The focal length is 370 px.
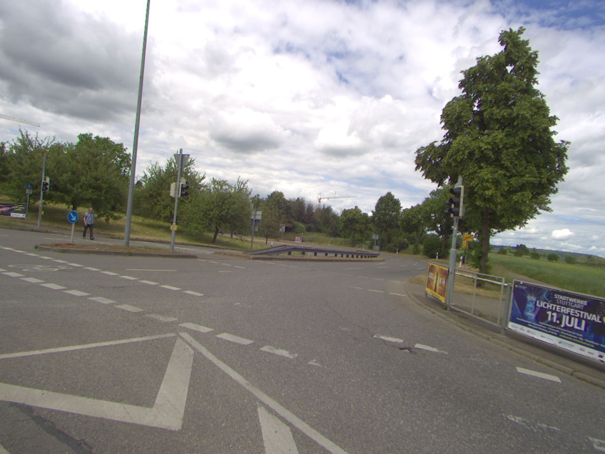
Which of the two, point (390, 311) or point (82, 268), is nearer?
point (390, 311)

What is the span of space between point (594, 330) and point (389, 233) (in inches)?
2959

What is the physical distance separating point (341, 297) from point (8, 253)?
9.71m

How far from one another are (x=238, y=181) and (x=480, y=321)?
45348 millimetres

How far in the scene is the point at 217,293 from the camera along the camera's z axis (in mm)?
8411

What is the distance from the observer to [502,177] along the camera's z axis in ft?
50.5

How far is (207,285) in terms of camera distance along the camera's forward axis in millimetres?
9307

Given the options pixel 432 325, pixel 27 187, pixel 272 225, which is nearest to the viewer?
pixel 432 325

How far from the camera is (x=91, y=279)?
8266 mm

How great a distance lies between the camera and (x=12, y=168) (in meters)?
25.7

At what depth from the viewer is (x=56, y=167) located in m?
25.7

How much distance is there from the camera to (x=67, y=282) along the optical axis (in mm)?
7532

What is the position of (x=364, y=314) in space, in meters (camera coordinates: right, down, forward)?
(1.31, 1.80, 7.95)

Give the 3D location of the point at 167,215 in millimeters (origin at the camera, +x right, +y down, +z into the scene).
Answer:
(-13099, -1021, 35656)

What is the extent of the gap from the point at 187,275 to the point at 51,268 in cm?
339

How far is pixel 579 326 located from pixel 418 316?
307 cm

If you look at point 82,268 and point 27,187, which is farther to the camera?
point 27,187

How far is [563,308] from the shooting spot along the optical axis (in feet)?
20.5

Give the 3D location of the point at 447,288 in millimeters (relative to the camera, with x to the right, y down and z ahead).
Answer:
(3617, 1487, 9486)

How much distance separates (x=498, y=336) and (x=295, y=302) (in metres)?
4.09

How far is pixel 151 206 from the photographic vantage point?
36890 millimetres

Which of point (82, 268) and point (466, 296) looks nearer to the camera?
point (82, 268)

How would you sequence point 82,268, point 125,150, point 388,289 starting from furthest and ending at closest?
point 125,150, point 388,289, point 82,268
